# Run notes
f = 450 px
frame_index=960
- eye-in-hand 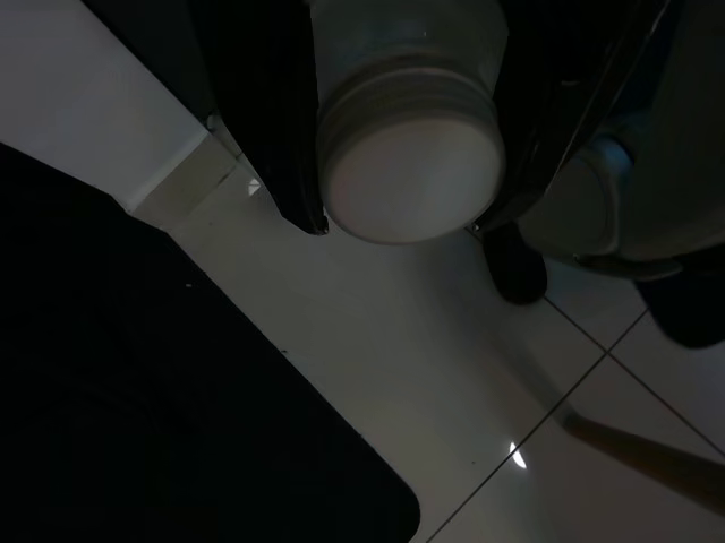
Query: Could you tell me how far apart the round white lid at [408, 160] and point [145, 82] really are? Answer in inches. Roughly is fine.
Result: 19 inches
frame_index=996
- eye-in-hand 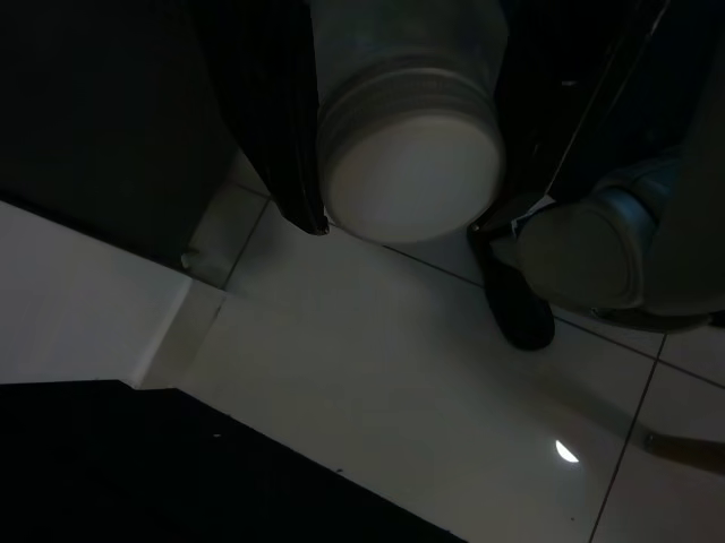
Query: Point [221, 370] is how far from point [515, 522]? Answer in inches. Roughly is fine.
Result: 17 inches
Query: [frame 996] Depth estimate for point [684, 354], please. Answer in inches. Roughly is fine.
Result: 22 inches
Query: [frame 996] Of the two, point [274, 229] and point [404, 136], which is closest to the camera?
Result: point [404, 136]
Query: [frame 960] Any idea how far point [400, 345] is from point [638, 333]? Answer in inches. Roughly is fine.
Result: 12 inches
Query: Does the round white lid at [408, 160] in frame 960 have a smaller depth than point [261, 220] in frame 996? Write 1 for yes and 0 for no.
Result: 1
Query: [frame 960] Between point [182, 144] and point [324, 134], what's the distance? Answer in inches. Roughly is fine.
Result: 22 inches
